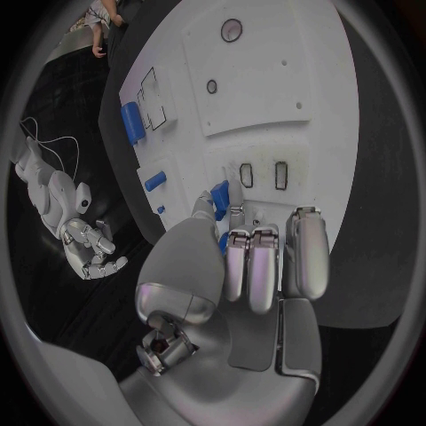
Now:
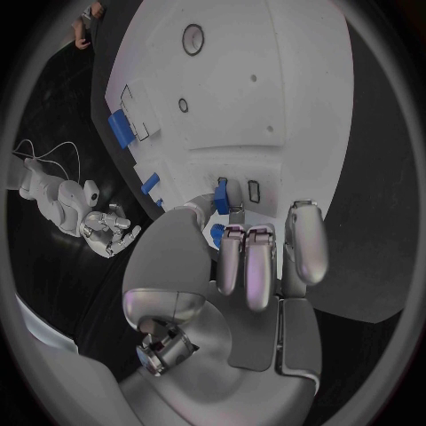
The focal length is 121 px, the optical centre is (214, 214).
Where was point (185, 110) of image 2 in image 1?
[214, 91]
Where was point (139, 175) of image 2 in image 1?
[142, 178]
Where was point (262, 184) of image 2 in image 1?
[291, 165]
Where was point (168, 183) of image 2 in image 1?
[175, 182]
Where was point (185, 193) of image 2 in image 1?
[192, 197]
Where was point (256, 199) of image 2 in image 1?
[283, 185]
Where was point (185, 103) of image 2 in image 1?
[214, 84]
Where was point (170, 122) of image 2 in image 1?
[191, 109]
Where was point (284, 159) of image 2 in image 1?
[310, 138]
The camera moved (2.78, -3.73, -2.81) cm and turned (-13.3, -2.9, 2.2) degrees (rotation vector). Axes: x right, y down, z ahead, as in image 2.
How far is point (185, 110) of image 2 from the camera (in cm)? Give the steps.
In image 1: (214, 91)
Lens distortion: too large to triangulate
Depth: about 10.2 cm
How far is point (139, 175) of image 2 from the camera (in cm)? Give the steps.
In image 1: (142, 178)
Lens distortion: too large to triangulate
Depth: about 27.1 cm
